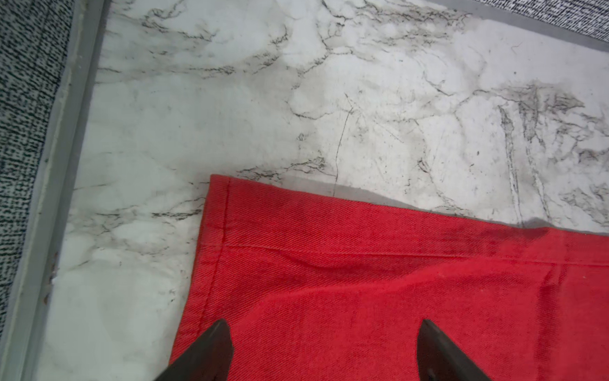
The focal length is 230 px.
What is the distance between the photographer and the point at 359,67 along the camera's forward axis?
20.1 cm

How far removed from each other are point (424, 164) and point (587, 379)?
0.229 metres

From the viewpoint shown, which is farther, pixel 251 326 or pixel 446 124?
pixel 446 124

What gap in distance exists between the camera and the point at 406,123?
199 millimetres

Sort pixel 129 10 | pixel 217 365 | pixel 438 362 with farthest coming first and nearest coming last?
pixel 129 10 → pixel 217 365 → pixel 438 362

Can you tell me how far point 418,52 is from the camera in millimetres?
211

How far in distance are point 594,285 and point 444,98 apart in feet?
0.715

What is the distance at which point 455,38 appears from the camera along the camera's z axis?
219 millimetres

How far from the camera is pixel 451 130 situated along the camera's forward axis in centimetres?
20.4

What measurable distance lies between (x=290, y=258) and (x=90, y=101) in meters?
0.170

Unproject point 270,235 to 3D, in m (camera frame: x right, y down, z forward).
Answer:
(-0.023, 0.031, 0.168)

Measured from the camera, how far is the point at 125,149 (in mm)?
168

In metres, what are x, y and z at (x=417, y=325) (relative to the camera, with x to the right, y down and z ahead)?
(0.089, 0.099, 0.175)

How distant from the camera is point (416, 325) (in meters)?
0.175

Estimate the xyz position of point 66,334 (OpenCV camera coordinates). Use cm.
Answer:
(-14.3, 8.1, 14.7)

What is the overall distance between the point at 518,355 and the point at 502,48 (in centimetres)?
26.7

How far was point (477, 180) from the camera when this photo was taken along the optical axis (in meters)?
0.201

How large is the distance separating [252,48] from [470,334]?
0.914 ft

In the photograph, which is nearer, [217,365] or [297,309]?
[217,365]

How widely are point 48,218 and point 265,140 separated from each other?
14.4cm

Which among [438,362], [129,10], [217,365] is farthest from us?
[129,10]

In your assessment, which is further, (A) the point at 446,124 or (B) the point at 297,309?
(A) the point at 446,124

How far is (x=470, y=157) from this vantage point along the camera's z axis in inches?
7.98
